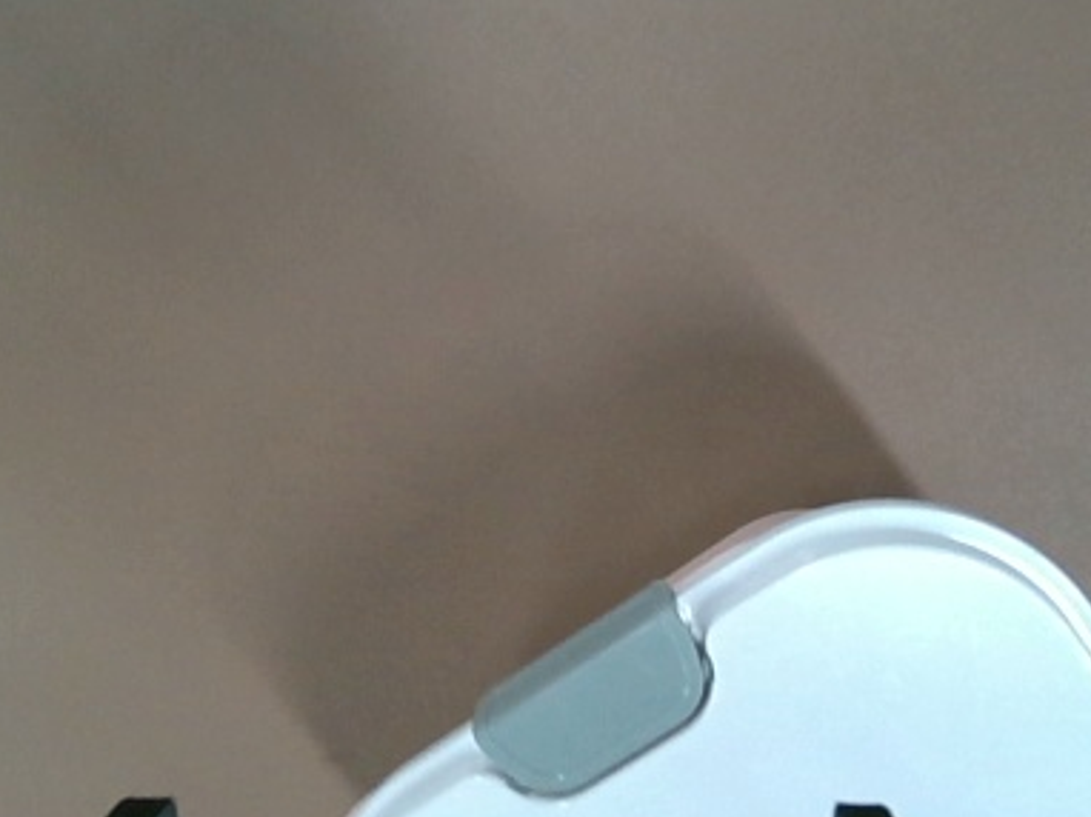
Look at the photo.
The clip measures 3.6 cm across.
From where the picture was taken, the lid is about 28.2 cm away.
The longest measurement of the clip is around 6.3 cm.
The real-world distance between the clip at column 595, row 689 and the lid at column 941, row 721 is approximately 8.9 cm.
The depth at the clip is 28.5 cm.
